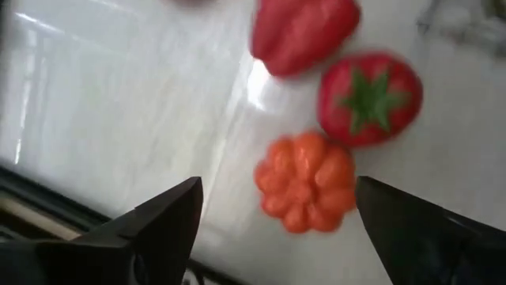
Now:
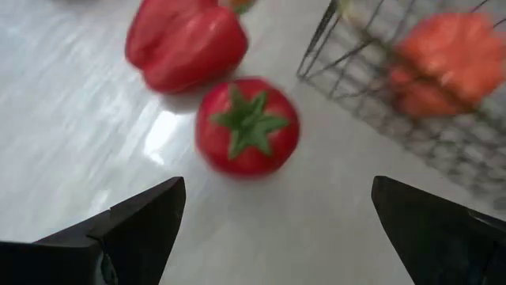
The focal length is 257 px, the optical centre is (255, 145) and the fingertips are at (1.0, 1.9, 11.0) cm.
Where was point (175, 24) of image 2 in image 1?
[291, 19]
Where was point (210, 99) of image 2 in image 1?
[329, 78]
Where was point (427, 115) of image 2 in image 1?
out of view
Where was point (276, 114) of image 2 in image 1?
[397, 89]
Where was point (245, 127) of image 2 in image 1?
[365, 106]
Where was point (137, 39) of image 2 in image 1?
[260, 40]
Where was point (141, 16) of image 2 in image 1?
[261, 17]
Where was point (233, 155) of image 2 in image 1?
[354, 132]
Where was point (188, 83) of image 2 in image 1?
[308, 67]
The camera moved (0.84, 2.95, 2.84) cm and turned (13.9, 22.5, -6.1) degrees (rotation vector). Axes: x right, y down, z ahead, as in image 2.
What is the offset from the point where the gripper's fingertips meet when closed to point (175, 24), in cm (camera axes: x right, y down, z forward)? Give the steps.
In image 1: (291, 19)
Lens distortion: small
Corrected for the turn = (291, 19) rotated by (-13.9, -22.5, 6.1) degrees = (199, 88)
Parallax in y = 88 - 24 = 64 px
Pixels from centre = 88 - 145 = -57 px
Depth = (focal length · move down - pixels from centre · move ahead) / parallax = (257 · 2.95 - (-57) · 2.84) / 64 = (758.15 - (-161.88)) / 64 = 920.03 / 64 = 14.4 cm
Right of the camera = (x - centre x) · depth / focal length = (175 - 255) · 14.4 / 257 = -4.5 cm
Down from the camera = (y - centre y) · depth / focal length = (24 - 145) · 14.4 / 257 = -6.8 cm
Offset = (right, down, depth) - fingertips = (-4.5, -6.8, 14.4) - (1.0, 1.9, 11.0) = (-5.5, -8.7, 3.4) cm
Is that point where the fingertips would close? no
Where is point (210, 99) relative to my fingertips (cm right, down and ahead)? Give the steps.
In image 1: (329, 78)
Lens distortion: small
Corrected for the turn = (329, 78) rotated by (-13.9, -22.5, 6.1) degrees = (228, 146)
Parallax in y = 146 - 99 = 47 px
Pixels from centre = 146 - 145 = 1 px
Depth = (focal length · move down - pixels from centre · move ahead) / parallax = (257 · 2.95 - 1 · 2.84) / 47 = (758.15 - 2.84) / 47 = 755.31 / 47 = 16.1 cm
Right of the camera = (x - centre x) · depth / focal length = (210 - 255) · 16.1 / 257 = -2.8 cm
Down from the camera = (y - centre y) · depth / focal length = (99 - 145) · 16.1 / 257 = -2.9 cm
Offset = (right, down, depth) - fingertips = (-2.8, -2.9, 16.1) - (1.0, 1.9, 11.0) = (-3.8, -4.8, 5.1) cm
Is that point where the fingertips would close? no
